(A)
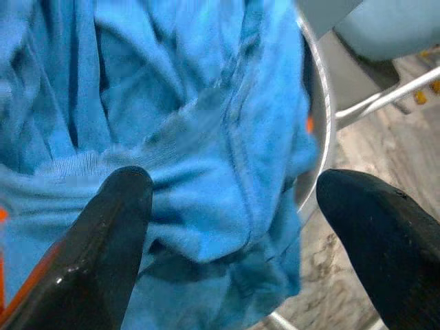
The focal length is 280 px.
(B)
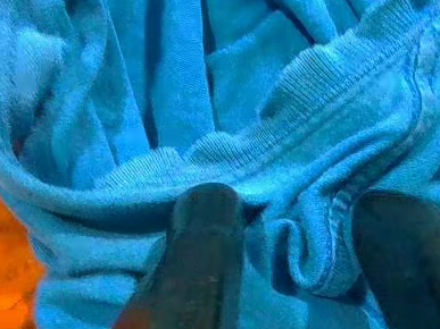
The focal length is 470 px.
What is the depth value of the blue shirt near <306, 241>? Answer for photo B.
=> 9.9 cm
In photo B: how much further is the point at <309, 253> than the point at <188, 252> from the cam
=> 2.7 cm
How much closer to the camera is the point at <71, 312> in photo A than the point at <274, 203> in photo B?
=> 5.0 cm
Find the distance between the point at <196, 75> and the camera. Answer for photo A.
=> 13.9 cm
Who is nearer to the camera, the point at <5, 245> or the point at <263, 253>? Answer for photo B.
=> the point at <263, 253>
